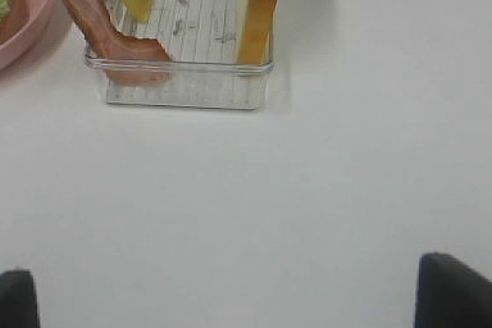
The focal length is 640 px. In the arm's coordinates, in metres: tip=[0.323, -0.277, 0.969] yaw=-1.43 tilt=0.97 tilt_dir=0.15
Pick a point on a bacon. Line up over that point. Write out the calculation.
Bacon: at (85, 5)
Going straight down, the gripper lands: below the picture
Gap right in the picture: about -0.084 m
Gap up in the picture: about 0.283 m
Picture right, in the arm's axes = (cos(yaw), sin(yaw)) = (cos(-1.43), sin(-1.43)) = (0.140, -0.990)
Picture up, in the arm's axes = (-sin(yaw), cos(yaw)) = (0.990, 0.140)
Move = gap right * picture right + gap up * picture up = -0.084 * (0.140, -0.990) + 0.283 * (0.990, 0.140) = (0.268, 0.123) m
Target = tip + move = (0.323, -0.277) + (0.268, 0.123) = (0.591, -0.154) m
Distance to move = sqrt(0.268^2 + 0.123^2) = 0.295 m
Lined up already (within 0.02 m)? 0.295 >= 0.02, so no
